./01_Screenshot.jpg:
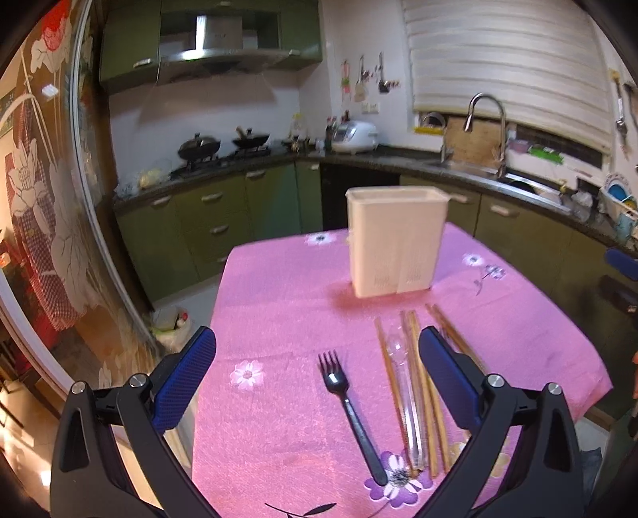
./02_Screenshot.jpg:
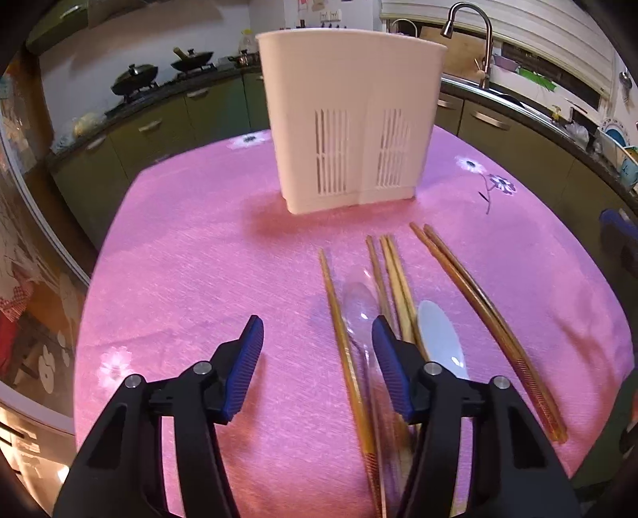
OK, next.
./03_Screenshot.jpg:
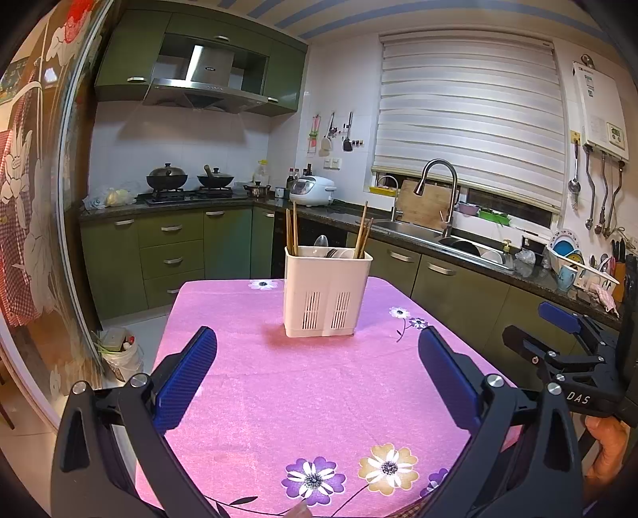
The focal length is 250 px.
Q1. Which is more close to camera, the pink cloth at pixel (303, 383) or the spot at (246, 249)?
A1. pink cloth at pixel (303, 383)

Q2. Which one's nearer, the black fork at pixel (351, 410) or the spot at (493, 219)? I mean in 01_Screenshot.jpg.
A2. black fork at pixel (351, 410)

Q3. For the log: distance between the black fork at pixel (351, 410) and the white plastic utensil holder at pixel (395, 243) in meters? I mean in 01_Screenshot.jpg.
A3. 0.222

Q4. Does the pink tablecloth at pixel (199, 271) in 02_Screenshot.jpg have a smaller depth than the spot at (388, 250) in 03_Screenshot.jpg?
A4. Yes.

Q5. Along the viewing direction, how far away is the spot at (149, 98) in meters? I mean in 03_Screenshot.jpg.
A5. 1.178

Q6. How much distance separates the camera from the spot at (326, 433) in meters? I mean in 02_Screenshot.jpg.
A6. 0.108

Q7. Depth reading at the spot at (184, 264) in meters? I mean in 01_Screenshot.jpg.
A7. 1.452

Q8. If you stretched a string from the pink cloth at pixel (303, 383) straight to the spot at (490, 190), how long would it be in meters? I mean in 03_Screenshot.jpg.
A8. 1.497

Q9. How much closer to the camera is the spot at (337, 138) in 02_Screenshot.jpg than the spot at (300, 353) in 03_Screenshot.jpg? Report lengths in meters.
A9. 0.225

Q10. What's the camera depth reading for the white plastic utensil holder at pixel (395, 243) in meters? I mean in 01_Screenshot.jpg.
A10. 0.329

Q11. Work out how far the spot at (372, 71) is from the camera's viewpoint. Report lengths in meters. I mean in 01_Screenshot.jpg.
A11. 1.396

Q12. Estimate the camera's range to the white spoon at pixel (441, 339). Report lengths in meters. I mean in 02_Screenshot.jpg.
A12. 0.126

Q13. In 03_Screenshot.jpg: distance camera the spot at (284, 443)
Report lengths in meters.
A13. 0.227

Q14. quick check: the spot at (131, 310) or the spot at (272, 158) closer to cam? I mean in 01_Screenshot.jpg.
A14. spot at (131, 310)

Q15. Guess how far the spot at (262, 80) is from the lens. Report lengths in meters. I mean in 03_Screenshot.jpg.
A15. 1.582

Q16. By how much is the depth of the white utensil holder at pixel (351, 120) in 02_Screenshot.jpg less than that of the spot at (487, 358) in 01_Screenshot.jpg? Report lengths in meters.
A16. 0.086

